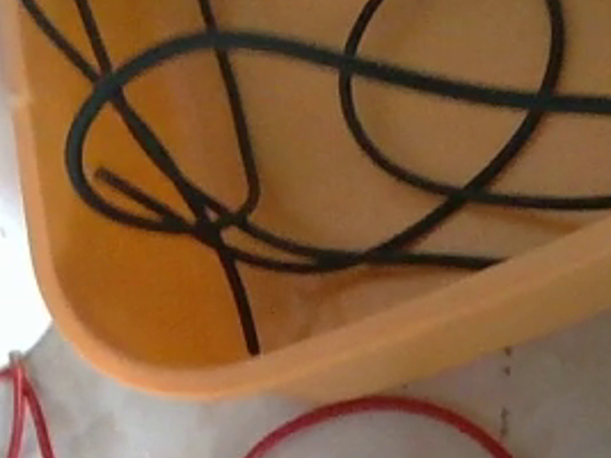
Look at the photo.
**Question:** Guess how far the point at 511,362 is from the lens.
[1] 68.8 centimeters
[2] 21.1 centimeters
[3] 124.2 centimeters
[4] 38.1 centimeters
**Answer:** 2

**Question:** Estimate the true distance between the point at 511,362 and the point at 513,79.
[1] 3.3 centimeters
[2] 7.1 centimeters
**Answer:** 2

**Question:** what depth is the point at 538,447 at
[1] 73.4 centimeters
[2] 38.4 centimeters
[3] 140.2 centimeters
[4] 20.1 centimeters
**Answer:** 4

**Question:** What's the camera's distance to the point at 513,186?
[1] 63.4 centimeters
[2] 22.2 centimeters
[3] 37.5 centimeters
[4] 13.1 centimeters
**Answer:** 2

**Question:** In this photo, does the point at 483,264 lie less than 40 centimeters from the point the shot was taken from?
[1] Yes
[2] No
**Answer:** 1

**Question:** In terms of distance to the camera, which is greater: the point at 387,340 or the point at 156,177?
[1] the point at 387,340
[2] the point at 156,177
**Answer:** 2

**Question:** what depth is the point at 513,79 at
[1] 35.5 centimeters
[2] 54.3 centimeters
[3] 23.2 centimeters
**Answer:** 3

**Question:** What's the 3D distance the point at 387,340 to the point at 513,186?
[1] 4.5 centimeters
[2] 8.2 centimeters
**Answer:** 2

